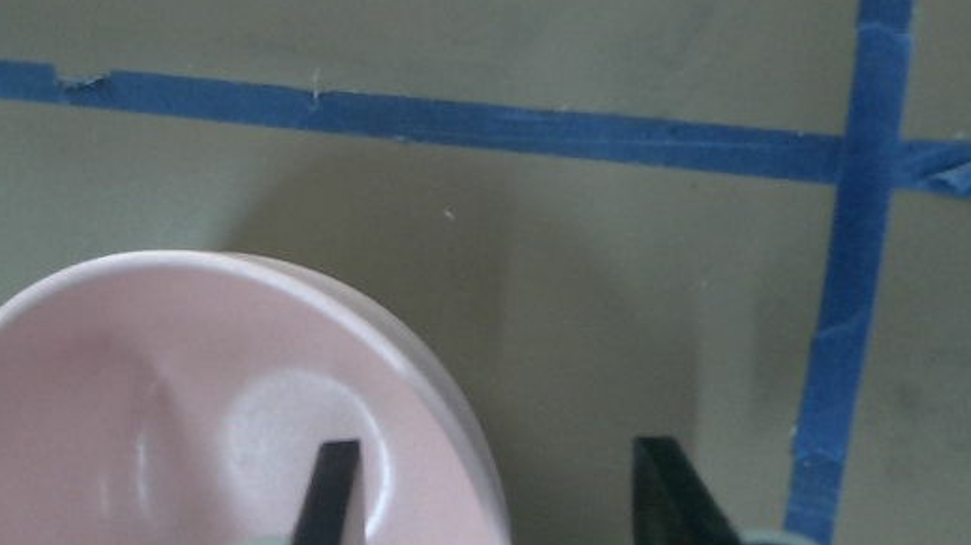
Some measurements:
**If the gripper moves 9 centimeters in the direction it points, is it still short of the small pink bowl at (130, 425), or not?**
no

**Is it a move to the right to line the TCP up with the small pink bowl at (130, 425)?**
no

